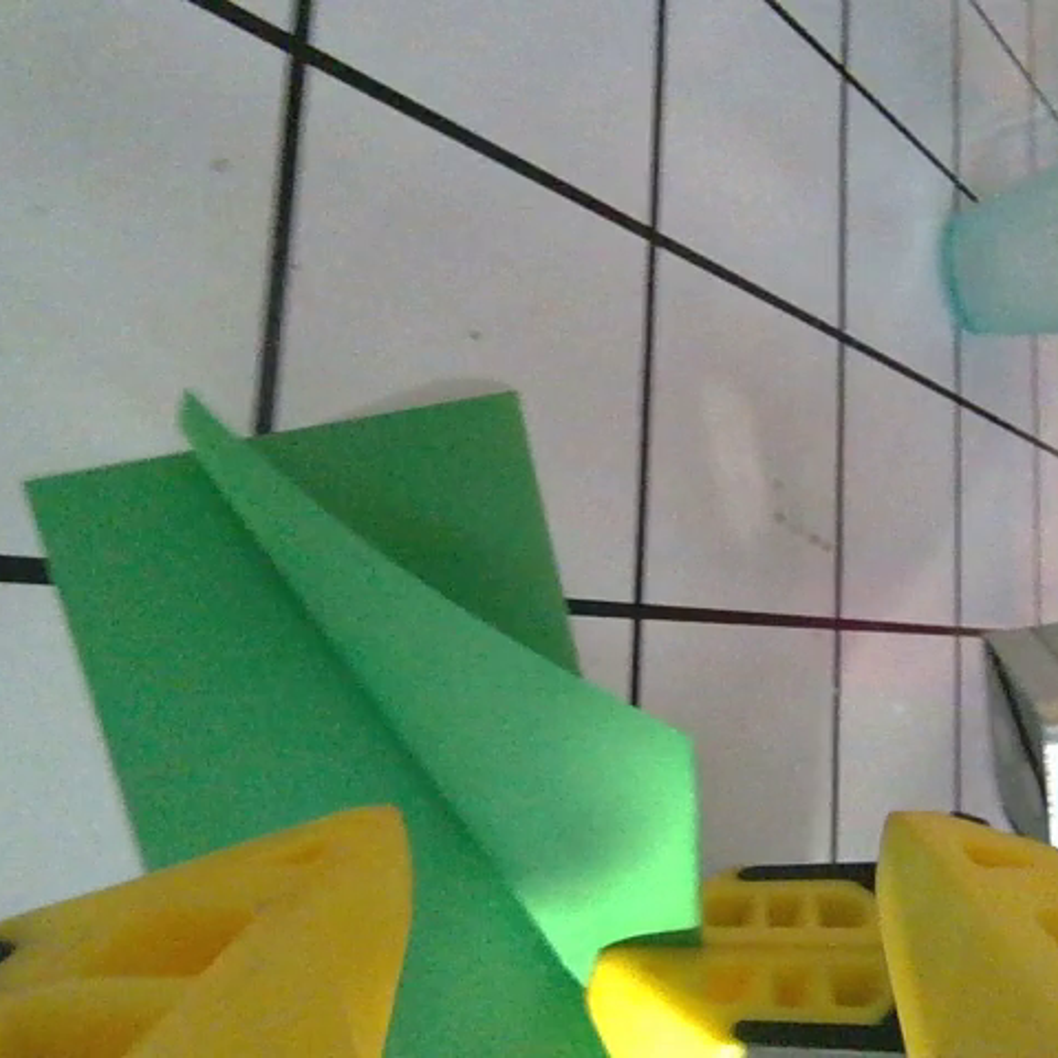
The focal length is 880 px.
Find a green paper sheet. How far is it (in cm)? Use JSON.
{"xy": [287, 682], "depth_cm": 15.4}
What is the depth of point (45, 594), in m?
0.128
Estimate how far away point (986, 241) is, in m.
0.354
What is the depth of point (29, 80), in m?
0.130
